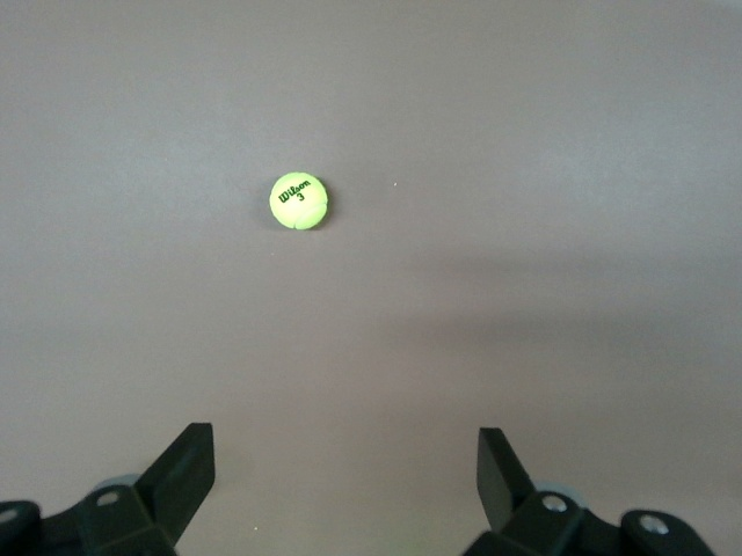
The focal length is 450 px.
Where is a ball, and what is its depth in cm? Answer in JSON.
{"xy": [297, 196], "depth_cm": 52.1}
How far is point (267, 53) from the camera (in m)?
0.551
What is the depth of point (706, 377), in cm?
64.2
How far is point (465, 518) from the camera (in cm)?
66.5
